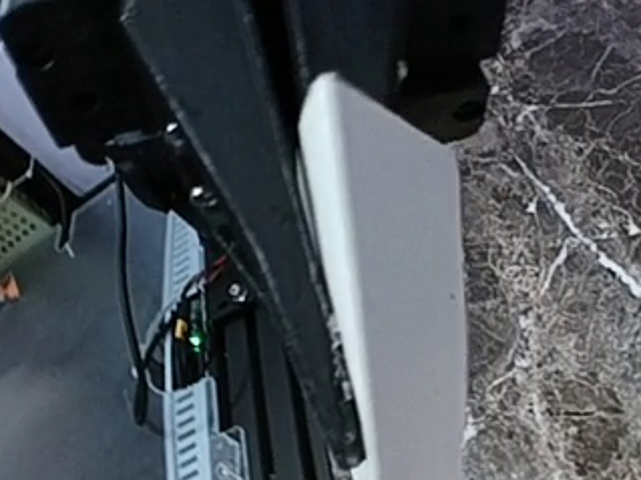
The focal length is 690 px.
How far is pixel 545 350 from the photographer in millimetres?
357

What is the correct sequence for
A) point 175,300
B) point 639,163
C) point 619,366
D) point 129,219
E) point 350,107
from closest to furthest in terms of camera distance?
point 350,107 < point 619,366 < point 639,163 < point 175,300 < point 129,219

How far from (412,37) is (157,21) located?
0.062 metres

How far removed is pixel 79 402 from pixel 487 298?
371 millimetres

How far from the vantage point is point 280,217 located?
9.6cm

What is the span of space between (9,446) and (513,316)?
48.7 centimetres

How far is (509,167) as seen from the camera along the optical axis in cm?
44.8

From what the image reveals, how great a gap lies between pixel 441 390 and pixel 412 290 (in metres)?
0.017

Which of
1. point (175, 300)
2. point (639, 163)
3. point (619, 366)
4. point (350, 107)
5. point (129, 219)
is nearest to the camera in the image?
point (350, 107)

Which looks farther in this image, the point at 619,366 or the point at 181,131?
the point at 619,366

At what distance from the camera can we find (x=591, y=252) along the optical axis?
0.374 metres

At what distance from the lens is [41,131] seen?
73.4 centimetres

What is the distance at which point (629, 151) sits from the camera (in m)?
0.396

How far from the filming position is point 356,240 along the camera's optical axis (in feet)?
0.288

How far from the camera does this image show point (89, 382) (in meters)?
0.578

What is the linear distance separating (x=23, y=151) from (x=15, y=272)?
156 mm

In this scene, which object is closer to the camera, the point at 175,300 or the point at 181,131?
the point at 181,131

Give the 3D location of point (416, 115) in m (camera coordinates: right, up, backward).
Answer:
(0.022, 0.028, -0.153)

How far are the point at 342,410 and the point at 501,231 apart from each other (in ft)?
1.153

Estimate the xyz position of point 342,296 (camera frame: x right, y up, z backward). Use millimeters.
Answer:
(3, -7, -90)

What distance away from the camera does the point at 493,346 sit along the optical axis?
0.380 meters

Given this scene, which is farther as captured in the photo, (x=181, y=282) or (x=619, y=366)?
(x=181, y=282)

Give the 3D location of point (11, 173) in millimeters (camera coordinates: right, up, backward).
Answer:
(-360, 72, -745)
